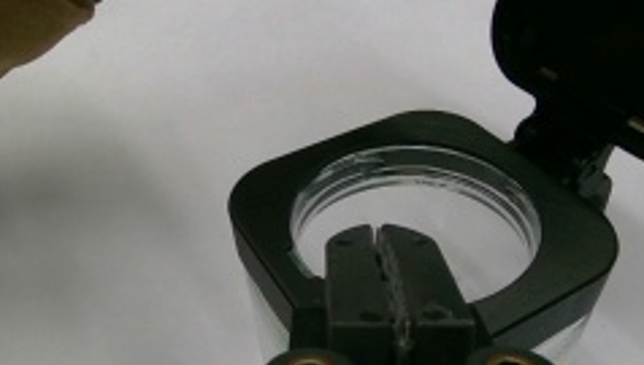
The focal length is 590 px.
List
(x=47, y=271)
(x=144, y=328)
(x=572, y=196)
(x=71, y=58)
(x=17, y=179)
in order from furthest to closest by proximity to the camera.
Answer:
(x=71, y=58) > (x=17, y=179) > (x=47, y=271) > (x=144, y=328) > (x=572, y=196)

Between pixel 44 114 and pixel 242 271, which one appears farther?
pixel 44 114

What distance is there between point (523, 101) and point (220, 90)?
0.171 m

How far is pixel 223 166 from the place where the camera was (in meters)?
0.293

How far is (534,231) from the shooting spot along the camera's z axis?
0.438 ft

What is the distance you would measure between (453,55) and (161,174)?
0.193 metres

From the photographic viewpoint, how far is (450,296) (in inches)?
3.24

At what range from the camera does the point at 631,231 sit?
0.797ft

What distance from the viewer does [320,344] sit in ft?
0.270

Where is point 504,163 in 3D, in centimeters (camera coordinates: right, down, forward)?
(4.6, -0.5, 14.9)

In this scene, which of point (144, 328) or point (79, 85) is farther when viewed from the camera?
point (79, 85)

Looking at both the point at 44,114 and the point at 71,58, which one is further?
the point at 71,58

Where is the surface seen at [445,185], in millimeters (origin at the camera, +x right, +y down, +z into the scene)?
(33, 1, 157)

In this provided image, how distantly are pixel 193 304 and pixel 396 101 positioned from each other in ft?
0.554

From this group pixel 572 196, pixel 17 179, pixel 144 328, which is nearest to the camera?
pixel 572 196

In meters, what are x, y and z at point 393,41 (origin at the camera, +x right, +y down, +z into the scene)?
(0.046, -0.090, 0.389)

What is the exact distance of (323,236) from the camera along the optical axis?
0.152 m

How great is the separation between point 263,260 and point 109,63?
0.296m

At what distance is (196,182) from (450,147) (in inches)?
6.25

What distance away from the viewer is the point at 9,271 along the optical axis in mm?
242

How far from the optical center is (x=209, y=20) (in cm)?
42.5

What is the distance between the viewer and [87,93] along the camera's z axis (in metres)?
0.355

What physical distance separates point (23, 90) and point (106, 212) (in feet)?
0.461
